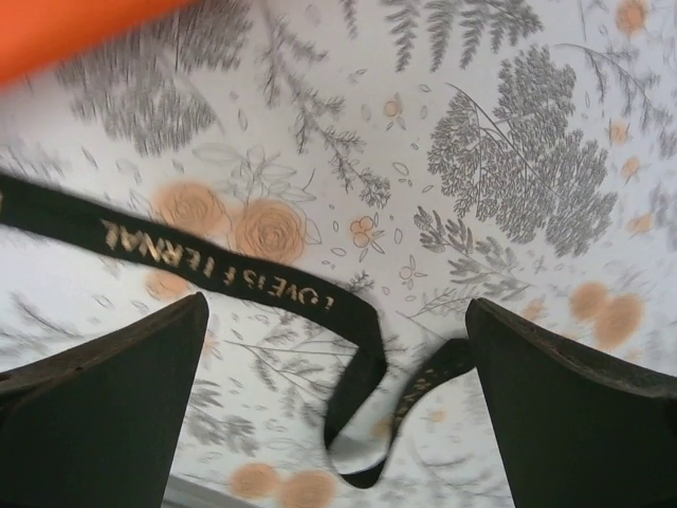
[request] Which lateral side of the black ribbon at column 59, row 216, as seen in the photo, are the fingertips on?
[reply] right
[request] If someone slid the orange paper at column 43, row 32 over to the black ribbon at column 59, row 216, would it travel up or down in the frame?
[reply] down
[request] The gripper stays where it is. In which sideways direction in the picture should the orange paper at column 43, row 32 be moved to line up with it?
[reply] right
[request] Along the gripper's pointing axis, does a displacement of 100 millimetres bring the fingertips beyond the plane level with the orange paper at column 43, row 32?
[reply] yes
